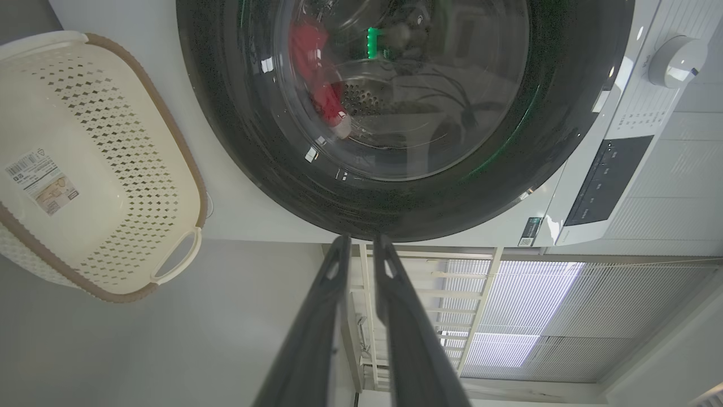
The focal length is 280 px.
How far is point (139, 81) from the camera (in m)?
0.344
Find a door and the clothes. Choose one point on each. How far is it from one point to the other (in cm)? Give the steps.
Door: pixel (237, 142), depth ≈ 36.5 cm
Clothes: pixel (316, 74), depth ≈ 41.0 cm
Difference across the image ≈ 14.8 cm
Depth difference = 41.0 − 36.5 = 4.5 cm
Total distance = √(difference across the image² + depth difference²) = √(14.8² + 4.5²) = 15.5 cm
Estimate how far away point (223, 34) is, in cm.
30.3
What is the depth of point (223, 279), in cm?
71.3
